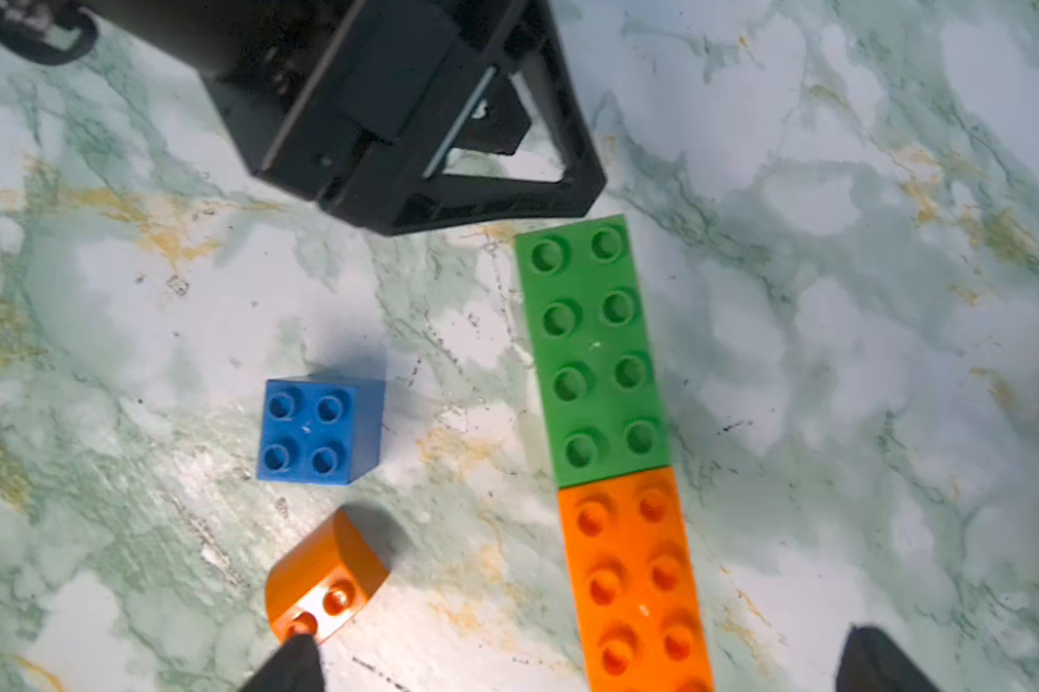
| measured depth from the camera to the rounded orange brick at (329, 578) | 0.24m. |
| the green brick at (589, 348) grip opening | 0.03m. |
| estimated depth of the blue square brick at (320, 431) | 0.24m. |
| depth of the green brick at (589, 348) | 0.18m. |
